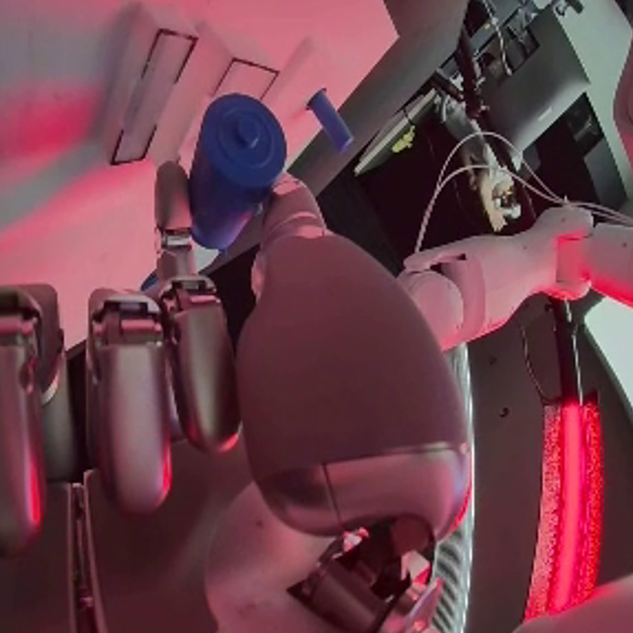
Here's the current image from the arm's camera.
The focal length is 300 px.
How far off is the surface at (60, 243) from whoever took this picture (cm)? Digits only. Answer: 12.1
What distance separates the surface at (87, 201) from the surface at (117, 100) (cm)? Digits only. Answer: 6.1
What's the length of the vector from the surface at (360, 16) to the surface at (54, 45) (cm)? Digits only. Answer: 19.9
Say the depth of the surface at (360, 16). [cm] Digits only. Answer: 17.0
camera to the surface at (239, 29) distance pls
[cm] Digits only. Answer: 10.4
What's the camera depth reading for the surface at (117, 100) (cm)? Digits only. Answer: 7.8
